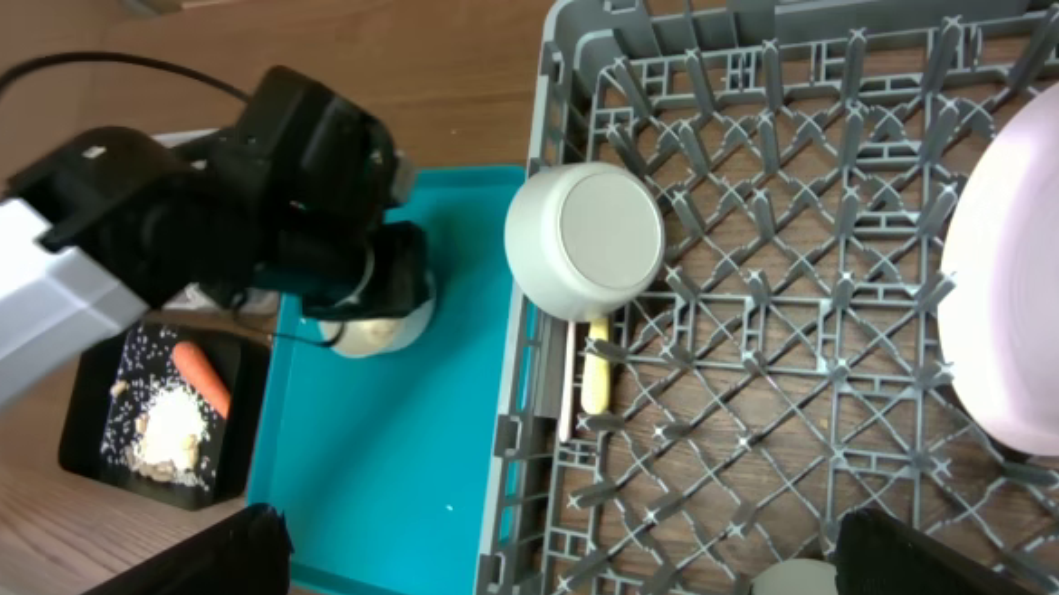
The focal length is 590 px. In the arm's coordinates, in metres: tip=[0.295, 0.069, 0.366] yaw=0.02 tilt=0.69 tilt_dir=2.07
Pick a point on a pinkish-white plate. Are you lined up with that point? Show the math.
Pinkish-white plate: pixel (1043, 259)
Where the gripper would land if lowered straight down: (741, 451)
Error right in the image ≈ 0.165 m
Error up in the image ≈ 0.105 m
Image right, in the arm's axes = (cos(yaw), sin(yaw)) = (cos(0.02), sin(0.02)) = (1.000, 0.020)
Image up, in the arm's axes = (-sin(yaw), cos(yaw)) = (-0.020, 1.000)
Move = error right × image right + error up × image up = 0.165 × (1.000, 0.020) + 0.105 × (-0.020, 1.000) = (0.163, 0.108) m
Target = tip + move = (0.295, 0.069) + (0.163, 0.108) = (0.458, 0.177) m
Distance to move = √(0.163² + 0.108²) = 0.196 m
Lined up (within 0.02 m)? 0.196 ≥ 0.02, so no
